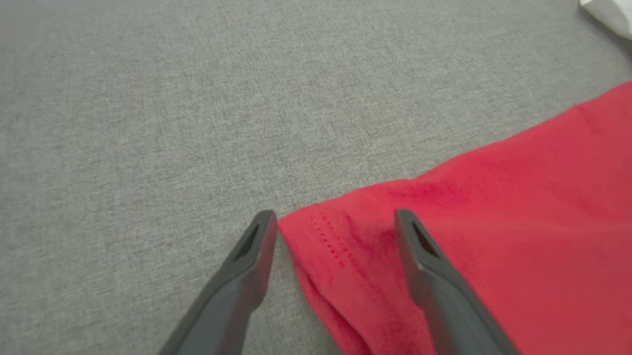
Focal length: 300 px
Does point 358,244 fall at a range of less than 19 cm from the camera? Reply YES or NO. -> YES
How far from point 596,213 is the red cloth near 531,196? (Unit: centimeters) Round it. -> 3
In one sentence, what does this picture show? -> A robot gripper's two dark fingers reach toward the corner of a red cloth lying on a grey surface, with part of a white object at the top right edge.
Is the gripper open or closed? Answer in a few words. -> It is open.
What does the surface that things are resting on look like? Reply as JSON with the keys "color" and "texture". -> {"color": "grey", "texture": "fine, fabric-like"}
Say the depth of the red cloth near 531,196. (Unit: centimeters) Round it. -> 13
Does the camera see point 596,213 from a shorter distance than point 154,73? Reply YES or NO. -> YES
